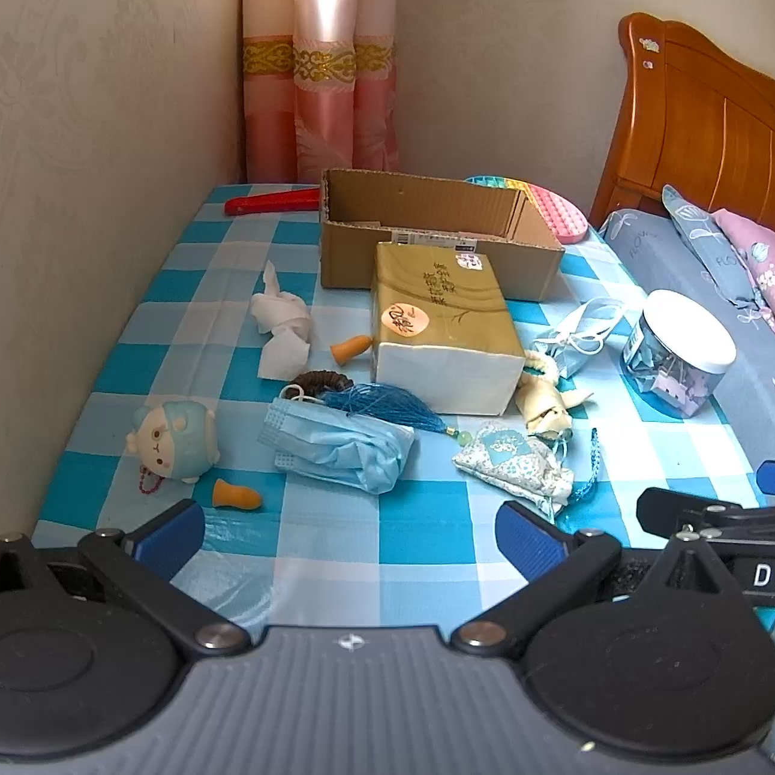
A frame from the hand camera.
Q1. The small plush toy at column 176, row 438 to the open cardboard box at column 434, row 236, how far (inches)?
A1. That's roughly 10.3 in.

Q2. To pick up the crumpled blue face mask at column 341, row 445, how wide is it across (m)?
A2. The crumpled blue face mask at column 341, row 445: about 0.043 m.

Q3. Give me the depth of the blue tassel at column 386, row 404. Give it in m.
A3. Maybe 0.289 m.

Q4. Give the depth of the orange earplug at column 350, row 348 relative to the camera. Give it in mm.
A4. It's about 325 mm away.

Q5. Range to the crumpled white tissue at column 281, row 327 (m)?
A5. 0.324 m from the camera.

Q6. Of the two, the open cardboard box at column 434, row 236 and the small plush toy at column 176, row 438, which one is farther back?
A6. That's the open cardboard box.

